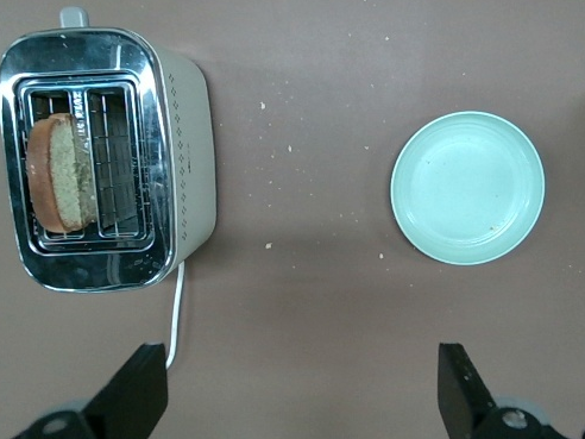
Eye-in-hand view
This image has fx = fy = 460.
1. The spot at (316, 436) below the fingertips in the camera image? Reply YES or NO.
YES.
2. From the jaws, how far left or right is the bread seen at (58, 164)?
22.4 centimeters left.
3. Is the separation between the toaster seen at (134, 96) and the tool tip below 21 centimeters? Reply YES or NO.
NO.
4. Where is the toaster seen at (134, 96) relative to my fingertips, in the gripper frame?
16.9 centimeters left, 11.3 centimeters up, 26.1 centimeters forward.
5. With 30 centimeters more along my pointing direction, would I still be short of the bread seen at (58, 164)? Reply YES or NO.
NO.
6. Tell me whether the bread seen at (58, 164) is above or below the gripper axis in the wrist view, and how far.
5.4 centimeters up.
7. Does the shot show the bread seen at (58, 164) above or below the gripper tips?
Above.
